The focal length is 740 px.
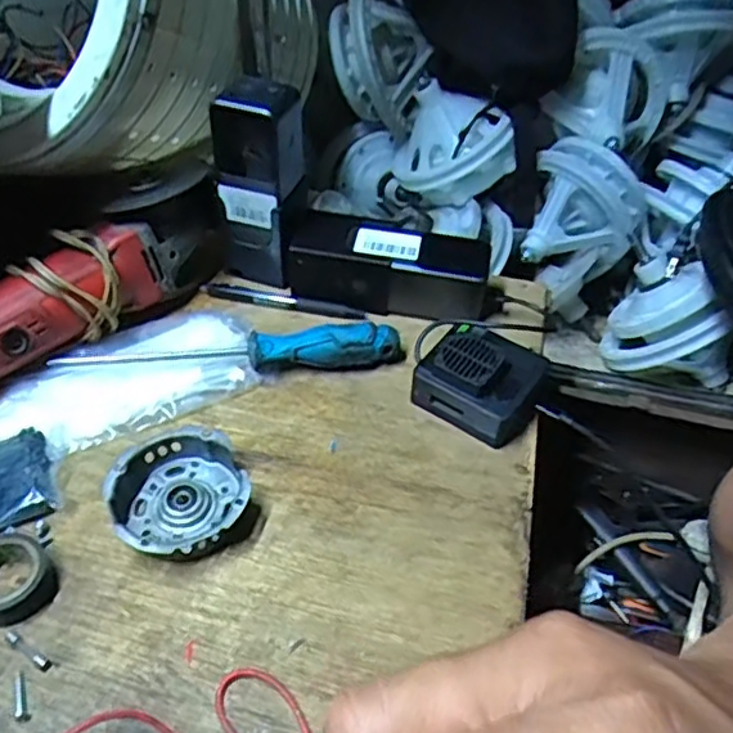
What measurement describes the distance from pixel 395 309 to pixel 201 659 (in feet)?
0.99

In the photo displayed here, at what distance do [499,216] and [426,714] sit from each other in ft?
2.24

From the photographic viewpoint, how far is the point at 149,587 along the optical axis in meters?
0.44

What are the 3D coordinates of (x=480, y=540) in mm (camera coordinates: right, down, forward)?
(72, 111, 468)

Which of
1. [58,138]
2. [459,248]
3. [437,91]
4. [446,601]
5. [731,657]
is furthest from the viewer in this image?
[437,91]

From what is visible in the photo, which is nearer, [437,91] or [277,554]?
[277,554]

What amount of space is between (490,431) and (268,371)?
16.8 cm

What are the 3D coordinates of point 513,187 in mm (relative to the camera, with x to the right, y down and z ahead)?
(154, -188, 769)

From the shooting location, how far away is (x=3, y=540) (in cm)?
42.9

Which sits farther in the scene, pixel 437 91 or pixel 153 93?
pixel 437 91

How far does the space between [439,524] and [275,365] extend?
0.17m

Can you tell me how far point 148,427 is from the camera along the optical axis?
20.29 inches

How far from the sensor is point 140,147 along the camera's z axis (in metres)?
0.57

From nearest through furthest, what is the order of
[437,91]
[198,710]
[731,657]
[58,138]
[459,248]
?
[731,657]
[198,710]
[58,138]
[459,248]
[437,91]

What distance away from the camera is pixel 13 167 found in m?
0.51

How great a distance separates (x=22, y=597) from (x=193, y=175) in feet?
1.07

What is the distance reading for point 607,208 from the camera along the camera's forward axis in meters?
0.75

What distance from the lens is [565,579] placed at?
0.71m

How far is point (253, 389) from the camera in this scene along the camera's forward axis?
0.54 meters

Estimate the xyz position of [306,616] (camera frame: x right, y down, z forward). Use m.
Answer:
(-0.035, 0.145, 0.428)

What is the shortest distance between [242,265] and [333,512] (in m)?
0.24

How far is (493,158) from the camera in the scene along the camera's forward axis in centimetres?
73.6

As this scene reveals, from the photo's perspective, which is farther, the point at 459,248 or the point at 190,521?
the point at 459,248
